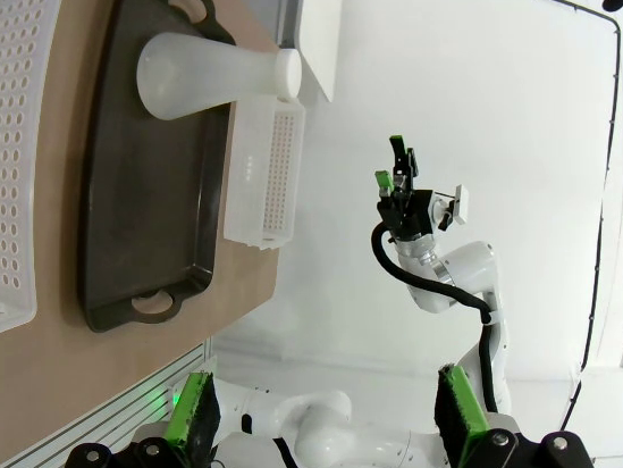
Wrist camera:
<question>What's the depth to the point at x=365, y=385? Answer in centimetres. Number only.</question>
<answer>166.8</answer>
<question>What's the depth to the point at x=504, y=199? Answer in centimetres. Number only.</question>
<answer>152.8</answer>
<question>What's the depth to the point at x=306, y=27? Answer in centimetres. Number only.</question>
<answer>101.1</answer>
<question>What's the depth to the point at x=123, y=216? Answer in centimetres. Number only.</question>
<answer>42.5</answer>
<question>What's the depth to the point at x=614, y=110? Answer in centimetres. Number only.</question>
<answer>141.1</answer>
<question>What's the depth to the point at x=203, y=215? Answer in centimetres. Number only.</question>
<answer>60.4</answer>
